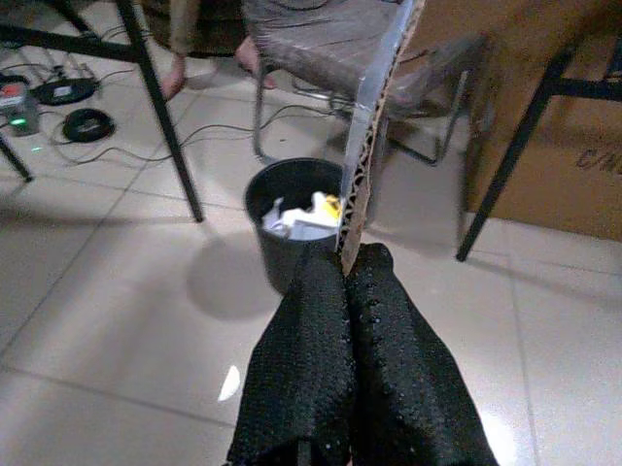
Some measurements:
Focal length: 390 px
which one is more distant the spot at (x=337, y=312) or the bin at (x=296, y=218)
Answer:
bin at (x=296, y=218)
what is distance of the spot at (x=570, y=47) to the camera
(in inches) Number only.
Answer:
23.6
is the spot at (x=310, y=301) nearer to camera compared to the spot at (x=40, y=303)
Answer:
yes
distance from camera to the spot at (x=324, y=280)? (in inches) Number only.
Answer:
2.9
Depth to the spot at (x=239, y=258), please. (in inches) Number only.
Answer:
39.5
What's the 3D distance the spot at (x=337, y=312) to the spot at (x=310, y=301)? (in inches) Number only.
Answer:
0.2
